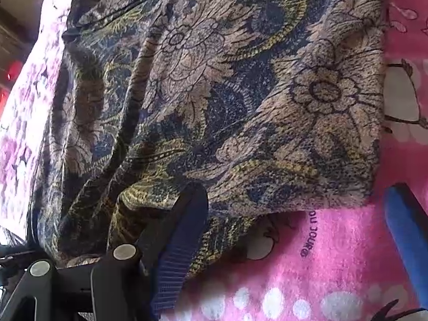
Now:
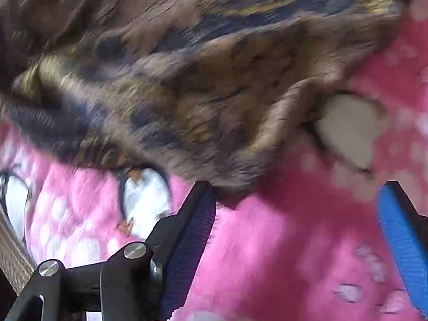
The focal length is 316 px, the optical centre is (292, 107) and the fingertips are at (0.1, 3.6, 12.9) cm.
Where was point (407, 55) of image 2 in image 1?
[409, 18]
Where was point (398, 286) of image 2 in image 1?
out of view
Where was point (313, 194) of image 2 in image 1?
[386, 158]
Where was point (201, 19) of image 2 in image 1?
[233, 70]
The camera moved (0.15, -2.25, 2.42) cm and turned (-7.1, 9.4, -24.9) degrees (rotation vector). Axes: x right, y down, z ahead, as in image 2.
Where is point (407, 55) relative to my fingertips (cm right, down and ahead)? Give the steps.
Match in image 1: (409, 18)
Lens distortion: large, but it has little effect on this depth
With the camera's turn undone = (409, 18) rotated by (7.1, -9.4, 24.9) degrees = (391, 28)
Disparity in y = 28 − 55 = -27 px
Pixels from centre = 28 − 107 = -79 px
Depth = (focal length × move down − pixels from centre × move ahead) ÷ disparity = (316 × (-2.25) − (-79) × 2.42) ÷ (-27) = (-711 − (-191.18)) ÷ (-27) = -519.82 ÷ (-27) = 19.3 cm
Right of the camera ≈ 7.4 cm
Down from the camera ≈ -3.4 cm
Offset = (right, down, depth) − fingertips = (7.4, -3.4, 19.3) − (0.1, 3.6, 12.9) = (7.3, -7.0, 6.4) cm
Between the fingers? no
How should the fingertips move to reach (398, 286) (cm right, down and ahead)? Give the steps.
Match in image 1: out of view, so can't triangulate
Estimated depth ≈ 13.8 cm
Right of the camera ≈ 5.5 cm
Down from the camera ≈ 9.3 cm
Offset = (right, down, depth) − fingertips = (5.5, 9.3, 13.8) − (0.1, 3.6, 12.9) = (5.4, 5.7, 0.9) cm
Between the fingers? no
